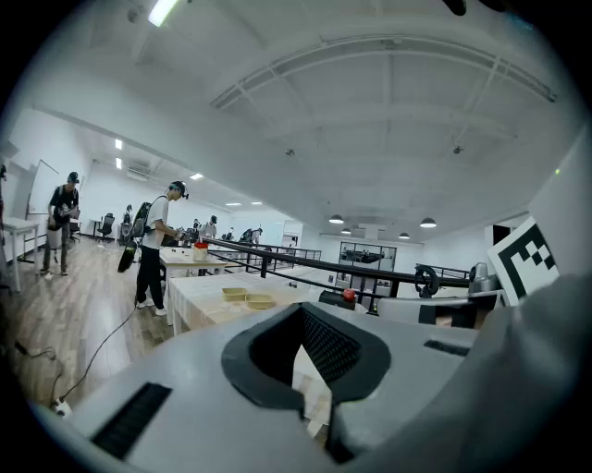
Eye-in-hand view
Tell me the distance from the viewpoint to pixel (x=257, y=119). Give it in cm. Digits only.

239.8

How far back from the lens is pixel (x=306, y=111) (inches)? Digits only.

85.0

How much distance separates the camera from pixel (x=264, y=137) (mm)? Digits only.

2875

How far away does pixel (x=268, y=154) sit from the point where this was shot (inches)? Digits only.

124.4

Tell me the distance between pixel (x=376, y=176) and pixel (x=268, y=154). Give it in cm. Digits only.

310.6

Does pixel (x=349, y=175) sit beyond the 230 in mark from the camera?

no

